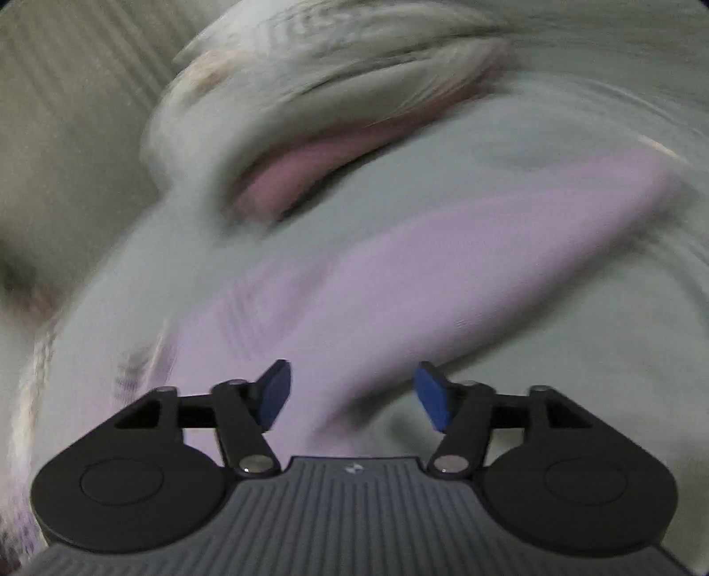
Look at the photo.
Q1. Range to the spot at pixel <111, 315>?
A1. Approx. 641 mm.

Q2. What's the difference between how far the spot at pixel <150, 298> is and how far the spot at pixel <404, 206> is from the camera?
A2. Approx. 211 mm.

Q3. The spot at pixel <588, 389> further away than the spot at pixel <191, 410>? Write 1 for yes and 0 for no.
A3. 1

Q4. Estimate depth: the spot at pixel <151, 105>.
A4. Approx. 1650 mm.

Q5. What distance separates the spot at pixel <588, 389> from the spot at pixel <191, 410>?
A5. Approx. 196 mm.

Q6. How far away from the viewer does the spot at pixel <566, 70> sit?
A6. Approx. 343 mm.

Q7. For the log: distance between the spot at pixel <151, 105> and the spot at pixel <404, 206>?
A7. Approx. 2266 mm.

